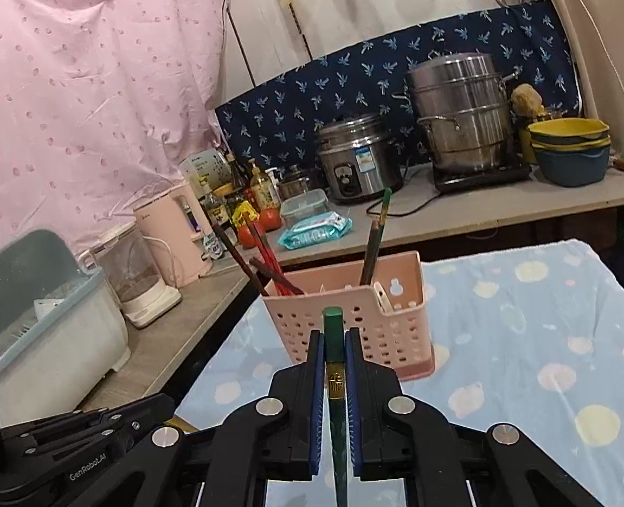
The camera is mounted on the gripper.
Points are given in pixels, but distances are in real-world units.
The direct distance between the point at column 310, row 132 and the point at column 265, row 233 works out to 0.482 m.
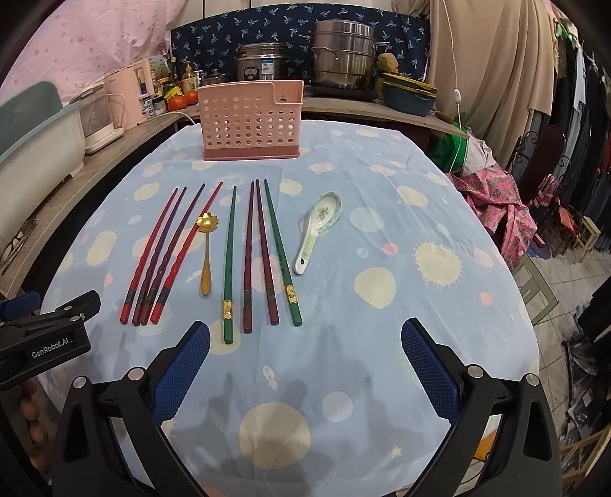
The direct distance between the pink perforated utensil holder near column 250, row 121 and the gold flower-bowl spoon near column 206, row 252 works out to 0.253 m.
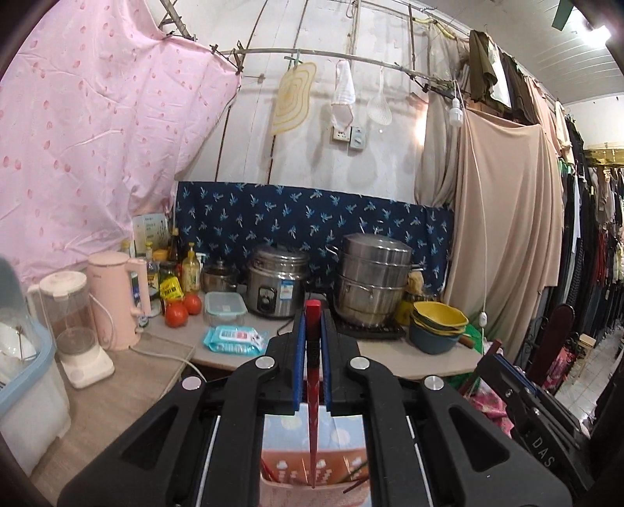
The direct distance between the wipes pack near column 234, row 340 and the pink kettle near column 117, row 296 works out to 0.358 m.
